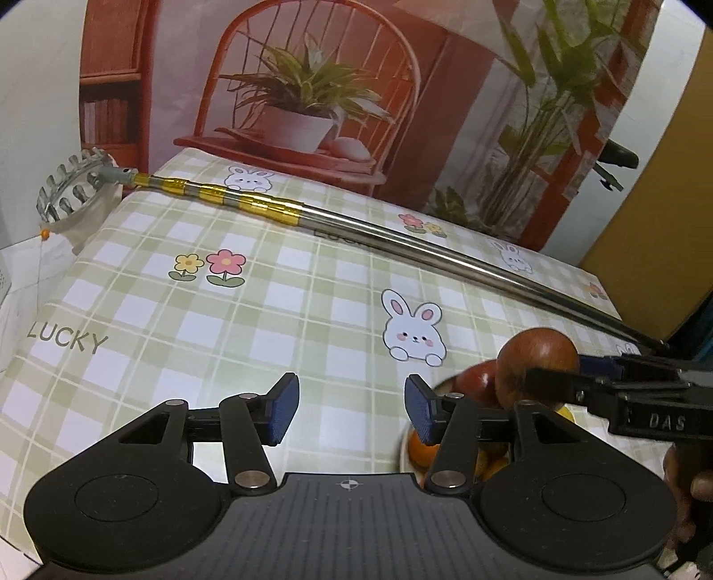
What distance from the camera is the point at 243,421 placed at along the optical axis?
0.09 meters

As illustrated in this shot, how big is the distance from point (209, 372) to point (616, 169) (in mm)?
1242

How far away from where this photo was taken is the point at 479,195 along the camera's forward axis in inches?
28.71

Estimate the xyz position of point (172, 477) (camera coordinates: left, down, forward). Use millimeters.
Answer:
(37, 36, 55)

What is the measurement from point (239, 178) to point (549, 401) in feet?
1.56

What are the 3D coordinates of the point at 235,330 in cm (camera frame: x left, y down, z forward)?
(10.1, 2.5, 28.0)

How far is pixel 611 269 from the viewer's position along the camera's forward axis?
0.62 meters

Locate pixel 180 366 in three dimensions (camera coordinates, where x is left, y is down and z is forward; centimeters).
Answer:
(13.5, 5.1, 23.9)

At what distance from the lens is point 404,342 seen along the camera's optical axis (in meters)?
0.33

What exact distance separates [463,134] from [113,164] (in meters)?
0.67

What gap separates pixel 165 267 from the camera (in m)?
0.30

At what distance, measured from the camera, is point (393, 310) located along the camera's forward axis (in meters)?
0.36

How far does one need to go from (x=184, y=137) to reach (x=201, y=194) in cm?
32.8

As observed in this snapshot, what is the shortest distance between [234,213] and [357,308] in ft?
0.65

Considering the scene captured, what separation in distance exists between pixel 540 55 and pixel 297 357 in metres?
0.74

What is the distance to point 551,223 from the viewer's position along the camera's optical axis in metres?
0.77

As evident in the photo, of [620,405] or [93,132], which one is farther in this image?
[93,132]

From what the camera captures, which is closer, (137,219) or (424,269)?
(137,219)

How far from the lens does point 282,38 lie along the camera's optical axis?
0.46 m

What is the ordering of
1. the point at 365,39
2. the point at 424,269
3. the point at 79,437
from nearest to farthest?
1. the point at 79,437
2. the point at 424,269
3. the point at 365,39

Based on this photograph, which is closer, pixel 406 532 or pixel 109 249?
pixel 406 532

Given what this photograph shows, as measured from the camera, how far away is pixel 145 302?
26.5 centimetres

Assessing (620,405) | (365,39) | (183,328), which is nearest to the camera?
(620,405)
